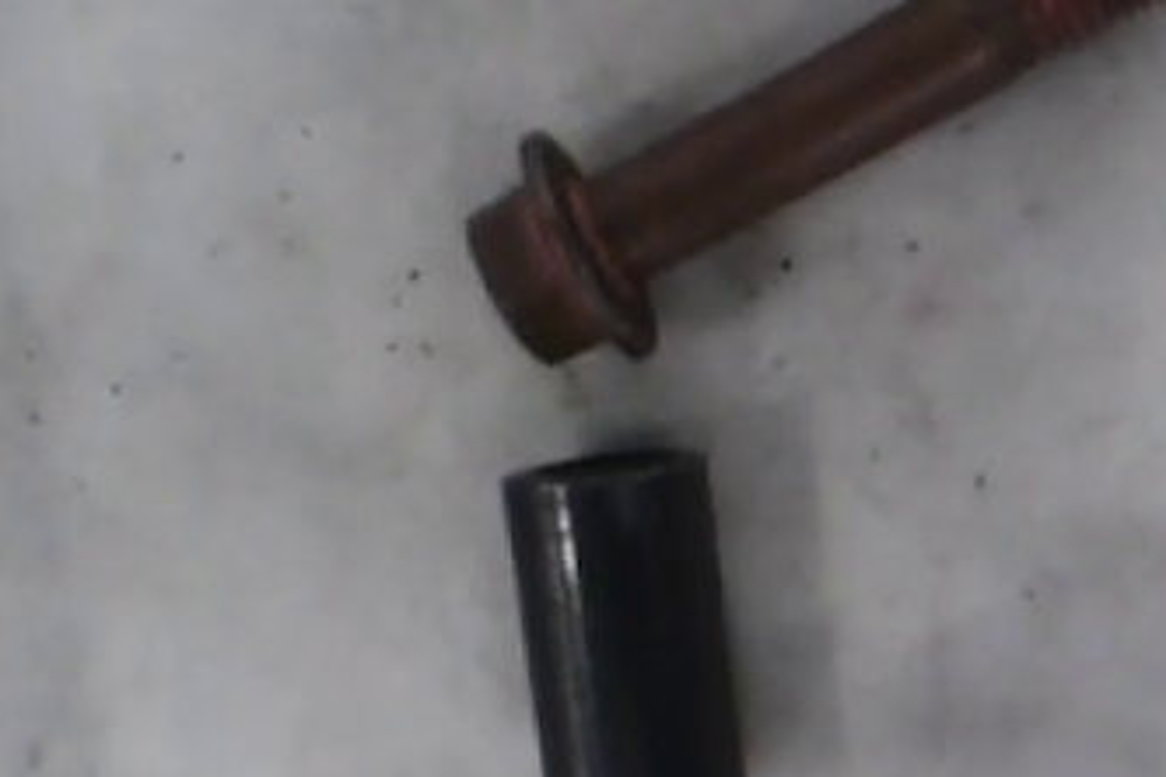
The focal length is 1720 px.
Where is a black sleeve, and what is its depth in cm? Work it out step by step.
Pixel: (628, 652)
Edge pixels: (530, 671), (731, 644)
Apparent span = sqrt((731 - 530)^2 + (671 - 644)^2) = 203 px
Physical span: about 1.7 cm
Distance = focal length * physical span / apparent span = 1720 * 1.7 / 203 = 14.4 cm
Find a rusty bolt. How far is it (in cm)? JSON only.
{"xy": [898, 71], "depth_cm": 13.6}
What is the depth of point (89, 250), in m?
0.162
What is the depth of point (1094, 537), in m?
0.148
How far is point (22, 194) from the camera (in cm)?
16.3
